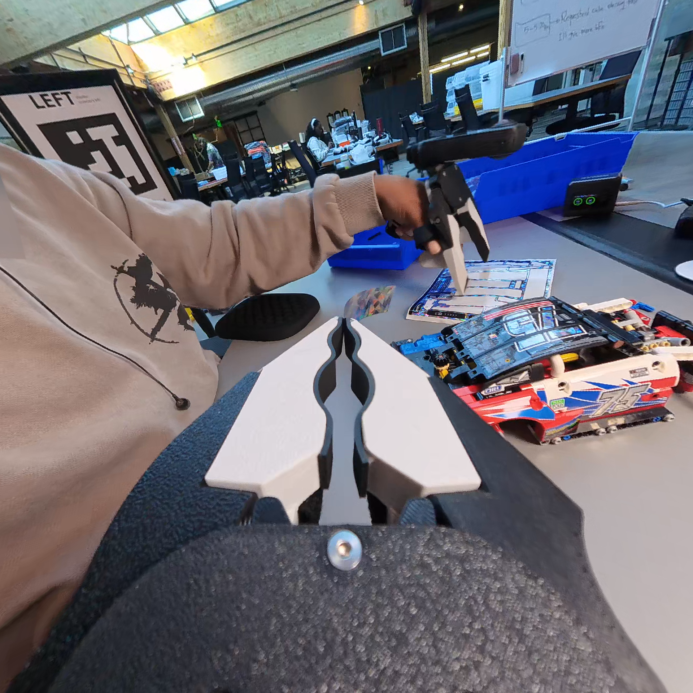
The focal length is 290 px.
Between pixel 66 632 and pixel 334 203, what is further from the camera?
pixel 334 203

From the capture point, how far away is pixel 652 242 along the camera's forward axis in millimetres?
412

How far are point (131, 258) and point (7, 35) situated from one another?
21.511ft

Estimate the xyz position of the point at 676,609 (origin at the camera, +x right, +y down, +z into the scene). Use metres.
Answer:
(0.162, 0.129, 0.143)

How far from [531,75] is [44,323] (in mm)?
3299

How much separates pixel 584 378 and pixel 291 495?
231 mm

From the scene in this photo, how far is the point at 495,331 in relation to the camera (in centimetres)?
24.0

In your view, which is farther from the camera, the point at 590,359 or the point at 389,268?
the point at 389,268

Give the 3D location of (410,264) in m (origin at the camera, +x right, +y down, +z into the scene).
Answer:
(0.121, -0.155, 0.547)

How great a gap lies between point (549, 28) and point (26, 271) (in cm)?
332.8

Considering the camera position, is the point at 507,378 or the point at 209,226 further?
the point at 209,226

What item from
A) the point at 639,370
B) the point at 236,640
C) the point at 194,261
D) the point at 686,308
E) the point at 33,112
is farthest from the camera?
the point at 33,112

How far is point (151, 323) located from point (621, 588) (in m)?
0.456

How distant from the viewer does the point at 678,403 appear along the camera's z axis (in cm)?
22.2

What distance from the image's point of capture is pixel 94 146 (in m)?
0.615

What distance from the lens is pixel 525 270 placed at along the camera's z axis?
1.415 ft

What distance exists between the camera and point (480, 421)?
79 mm

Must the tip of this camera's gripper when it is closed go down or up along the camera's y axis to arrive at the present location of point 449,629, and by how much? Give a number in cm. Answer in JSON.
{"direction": "down", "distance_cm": 5.5}

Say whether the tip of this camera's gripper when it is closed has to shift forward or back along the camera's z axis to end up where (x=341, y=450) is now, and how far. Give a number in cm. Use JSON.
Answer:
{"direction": "forward", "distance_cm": 11.1}

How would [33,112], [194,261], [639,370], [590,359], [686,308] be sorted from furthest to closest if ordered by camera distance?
[33,112] → [194,261] → [686,308] → [590,359] → [639,370]

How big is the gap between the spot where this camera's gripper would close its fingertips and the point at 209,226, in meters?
0.373

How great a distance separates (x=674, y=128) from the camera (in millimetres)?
3615

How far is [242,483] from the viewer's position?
0.209ft

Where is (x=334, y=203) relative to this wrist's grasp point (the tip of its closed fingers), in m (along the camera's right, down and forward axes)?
(-0.017, -0.187, 0.255)

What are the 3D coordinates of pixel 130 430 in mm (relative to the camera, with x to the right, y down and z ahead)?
(-206, 80, 277)

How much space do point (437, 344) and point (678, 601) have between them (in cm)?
19.9

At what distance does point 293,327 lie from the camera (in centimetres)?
44.6
